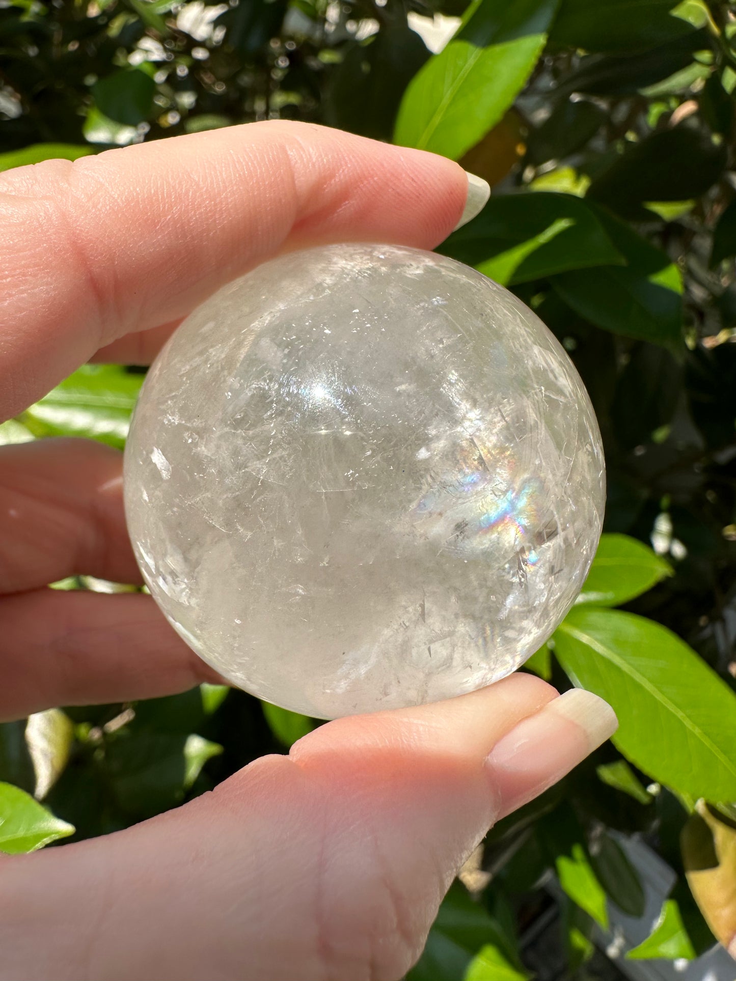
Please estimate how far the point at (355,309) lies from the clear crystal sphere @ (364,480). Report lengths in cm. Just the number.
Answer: 2.1
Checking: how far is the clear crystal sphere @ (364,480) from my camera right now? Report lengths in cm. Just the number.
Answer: 12.0
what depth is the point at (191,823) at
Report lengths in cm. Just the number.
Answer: 12.0
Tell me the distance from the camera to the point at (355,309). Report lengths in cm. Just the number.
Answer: 12.8
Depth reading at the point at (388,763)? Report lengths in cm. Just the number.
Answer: 12.7
